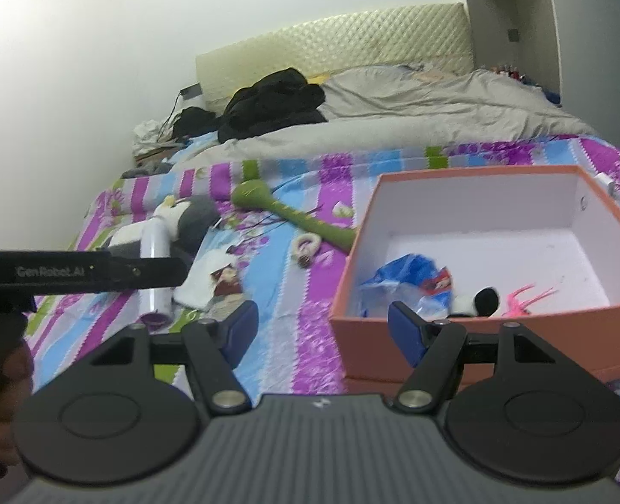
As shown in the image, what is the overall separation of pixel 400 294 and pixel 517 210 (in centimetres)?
29.3

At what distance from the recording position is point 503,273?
390 millimetres

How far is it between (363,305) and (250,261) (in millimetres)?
306

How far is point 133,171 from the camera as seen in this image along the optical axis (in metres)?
0.97

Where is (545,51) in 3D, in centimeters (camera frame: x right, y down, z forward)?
(142.3, -119.0, 122.3)

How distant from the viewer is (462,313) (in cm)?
29.6

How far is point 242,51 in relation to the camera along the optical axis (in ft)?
5.65

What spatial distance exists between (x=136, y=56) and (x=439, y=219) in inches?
91.46

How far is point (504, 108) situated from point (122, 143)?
200.5 cm

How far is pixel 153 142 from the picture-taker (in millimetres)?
1759

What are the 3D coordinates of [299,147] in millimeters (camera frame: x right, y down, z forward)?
(-30, -274, 803)

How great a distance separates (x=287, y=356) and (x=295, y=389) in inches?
2.12

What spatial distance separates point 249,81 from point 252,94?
80.0 cm

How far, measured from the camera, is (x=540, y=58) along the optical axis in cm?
130.8

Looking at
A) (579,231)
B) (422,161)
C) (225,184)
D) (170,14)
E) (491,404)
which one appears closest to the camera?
(491,404)

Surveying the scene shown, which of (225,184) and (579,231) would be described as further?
(225,184)

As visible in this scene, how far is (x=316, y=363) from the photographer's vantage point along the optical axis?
1.164 feet

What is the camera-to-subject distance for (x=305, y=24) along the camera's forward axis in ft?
5.30

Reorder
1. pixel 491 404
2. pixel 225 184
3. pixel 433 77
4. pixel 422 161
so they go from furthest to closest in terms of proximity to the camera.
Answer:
pixel 433 77 → pixel 225 184 → pixel 422 161 → pixel 491 404

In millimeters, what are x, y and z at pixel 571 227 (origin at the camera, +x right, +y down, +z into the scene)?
(435, -32, 395)

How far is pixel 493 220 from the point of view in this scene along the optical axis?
45.4 centimetres

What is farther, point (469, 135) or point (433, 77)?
point (433, 77)

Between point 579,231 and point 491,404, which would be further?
point 579,231
